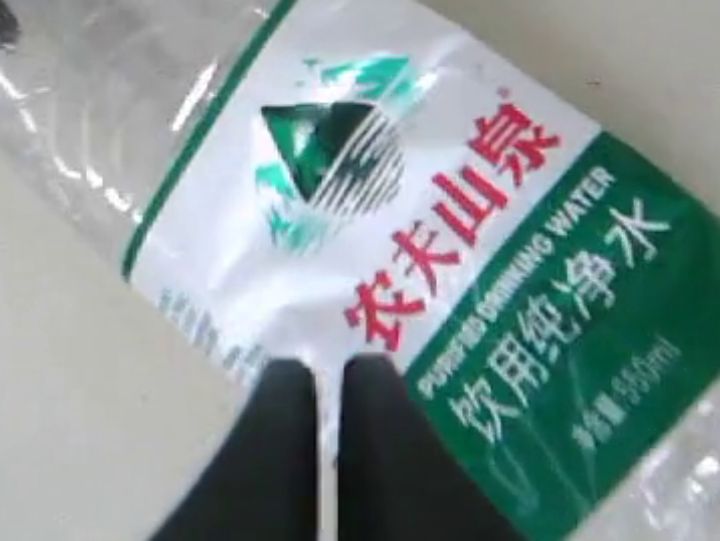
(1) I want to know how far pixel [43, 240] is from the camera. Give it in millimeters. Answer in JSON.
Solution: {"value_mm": 244}
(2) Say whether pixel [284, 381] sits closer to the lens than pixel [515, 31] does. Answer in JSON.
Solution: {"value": true}
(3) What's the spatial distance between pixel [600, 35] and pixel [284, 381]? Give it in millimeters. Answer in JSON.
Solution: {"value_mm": 102}
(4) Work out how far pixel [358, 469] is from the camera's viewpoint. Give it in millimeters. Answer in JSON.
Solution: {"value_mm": 92}
